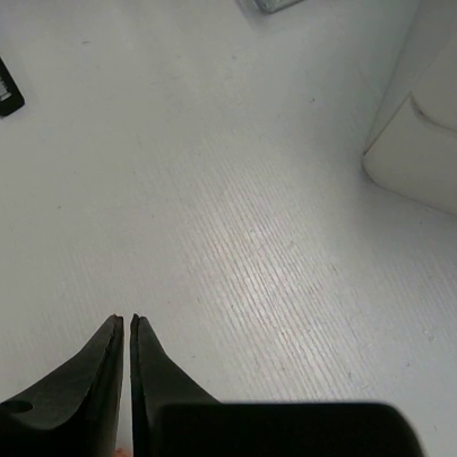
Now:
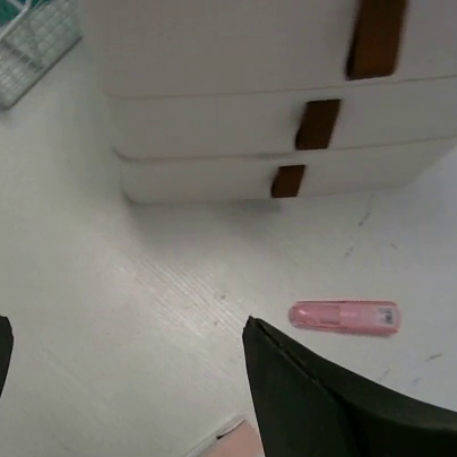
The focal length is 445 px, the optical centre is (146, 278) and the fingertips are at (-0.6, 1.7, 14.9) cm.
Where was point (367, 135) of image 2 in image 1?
out of view
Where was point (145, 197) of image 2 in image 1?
[389, 180]
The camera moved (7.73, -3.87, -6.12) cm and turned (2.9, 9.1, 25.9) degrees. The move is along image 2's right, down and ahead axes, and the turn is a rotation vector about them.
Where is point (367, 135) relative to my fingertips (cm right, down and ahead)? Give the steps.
Same point in image 1: out of view, so can't triangulate
Estimated depth ≈ 29.6 cm
Right of the camera ≈ 14.9 cm
Down from the camera ≈ -9.6 cm
From the fingertips = (right, down, depth) - fingertips = (14.9, -9.6, 29.6) - (-0.6, 1.7, 14.9) = (15.5, -11.3, 14.7) cm
Between the fingers? no
